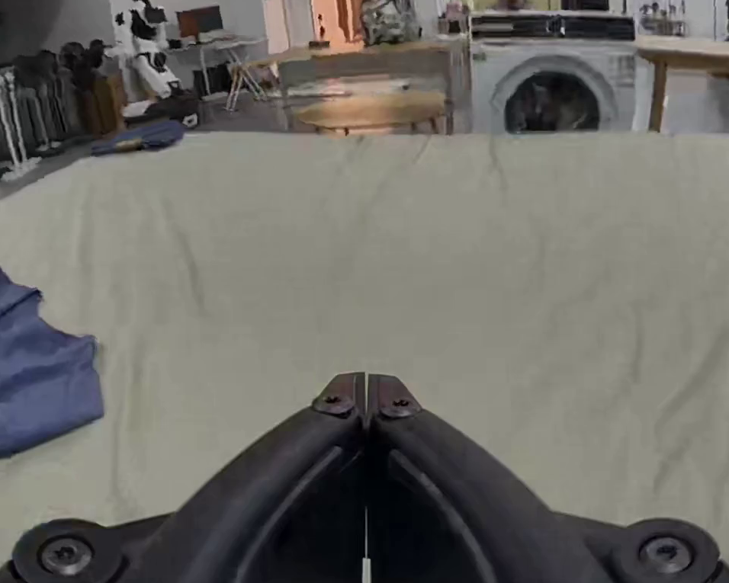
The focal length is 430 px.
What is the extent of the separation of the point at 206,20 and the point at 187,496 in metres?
6.032

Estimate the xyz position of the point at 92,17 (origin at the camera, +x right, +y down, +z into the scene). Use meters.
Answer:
(-3.373, -3.106, 3.811)

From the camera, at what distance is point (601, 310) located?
411mm

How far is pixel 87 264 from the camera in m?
0.573

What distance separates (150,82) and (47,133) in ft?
5.605

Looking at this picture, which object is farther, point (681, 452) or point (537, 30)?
point (537, 30)

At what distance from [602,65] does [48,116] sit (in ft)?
17.274

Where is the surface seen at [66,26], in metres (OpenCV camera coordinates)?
(-3.949, -3.174, 3.985)

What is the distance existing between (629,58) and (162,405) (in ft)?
5.095

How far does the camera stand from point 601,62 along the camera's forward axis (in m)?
1.154

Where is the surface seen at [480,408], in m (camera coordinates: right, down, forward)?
(0.094, 0.099, 0.346)

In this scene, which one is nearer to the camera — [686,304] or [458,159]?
[686,304]

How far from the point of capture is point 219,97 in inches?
194.91

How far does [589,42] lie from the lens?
1.122 m

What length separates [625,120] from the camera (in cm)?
125.9

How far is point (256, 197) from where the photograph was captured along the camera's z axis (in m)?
0.730

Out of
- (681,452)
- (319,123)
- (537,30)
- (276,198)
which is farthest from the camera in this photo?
(319,123)

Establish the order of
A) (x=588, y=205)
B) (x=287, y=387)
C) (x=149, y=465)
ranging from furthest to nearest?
(x=588, y=205), (x=287, y=387), (x=149, y=465)

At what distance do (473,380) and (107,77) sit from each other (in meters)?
5.295

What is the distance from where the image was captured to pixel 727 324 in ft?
1.146

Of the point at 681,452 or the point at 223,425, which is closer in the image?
the point at 681,452

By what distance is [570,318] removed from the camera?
0.411m

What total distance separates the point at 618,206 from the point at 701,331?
0.925 feet
